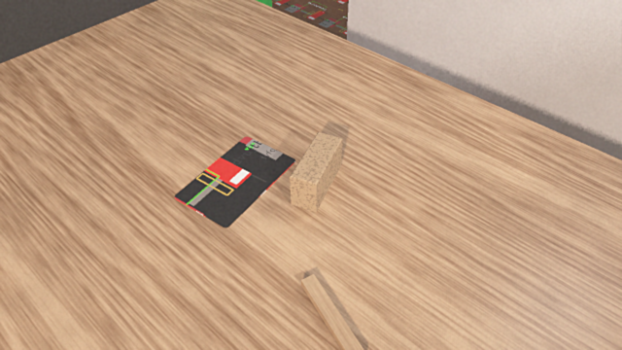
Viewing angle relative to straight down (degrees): 45 deg
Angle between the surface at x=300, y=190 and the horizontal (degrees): 90 deg
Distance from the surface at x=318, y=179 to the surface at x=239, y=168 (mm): 80 mm
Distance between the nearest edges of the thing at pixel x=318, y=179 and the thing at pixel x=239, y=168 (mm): 16 mm
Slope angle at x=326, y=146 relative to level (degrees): 0 deg
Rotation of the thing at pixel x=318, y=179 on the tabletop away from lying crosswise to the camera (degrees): 67 deg
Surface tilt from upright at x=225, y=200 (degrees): 90 deg
